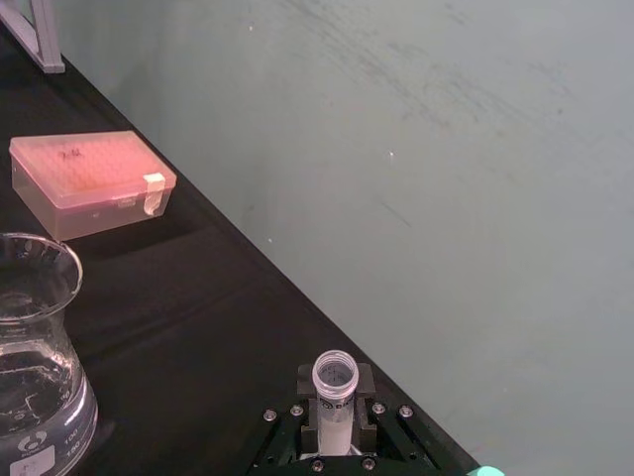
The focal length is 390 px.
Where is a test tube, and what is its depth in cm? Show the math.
Position in the image: (335, 371)
Edges: (318, 403), (354, 403)
Span in the image = 354 - 318 = 36 px
Actual span ≈ 1.3 cm
Depth = focal length × actual span / span in the image = 390 × 1.3 / 36 = 14.1 cm
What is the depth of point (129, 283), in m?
0.35
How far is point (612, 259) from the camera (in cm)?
56.2
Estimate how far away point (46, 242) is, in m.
0.17
